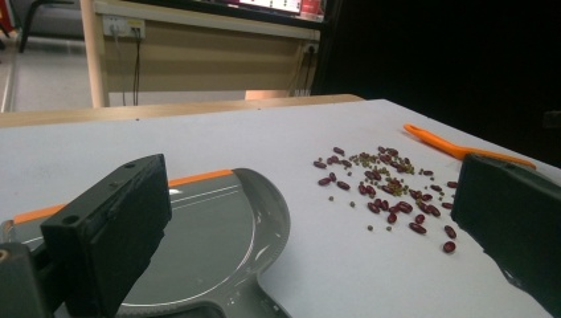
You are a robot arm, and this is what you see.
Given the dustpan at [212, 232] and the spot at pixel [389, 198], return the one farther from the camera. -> The spot at pixel [389, 198] is farther.
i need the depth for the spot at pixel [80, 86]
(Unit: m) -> Roughly 2.258 metres from the viewpoint.
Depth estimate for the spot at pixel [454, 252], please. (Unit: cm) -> Roughly 25.9 centimetres from the viewpoint.
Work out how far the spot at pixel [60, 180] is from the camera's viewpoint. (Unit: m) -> Roughly 0.248 metres.
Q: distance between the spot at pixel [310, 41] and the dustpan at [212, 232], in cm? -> Looks like 182.6 centimetres.
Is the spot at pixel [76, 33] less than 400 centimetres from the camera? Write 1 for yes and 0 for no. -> 1
